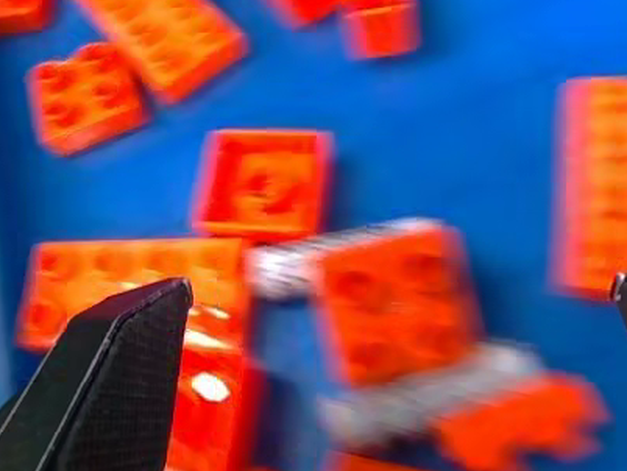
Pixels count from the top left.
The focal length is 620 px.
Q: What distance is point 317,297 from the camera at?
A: 6.3 inches.
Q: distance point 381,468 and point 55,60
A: 6.9 inches.
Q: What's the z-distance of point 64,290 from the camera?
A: 6.4 inches.
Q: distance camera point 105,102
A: 7.5 inches.
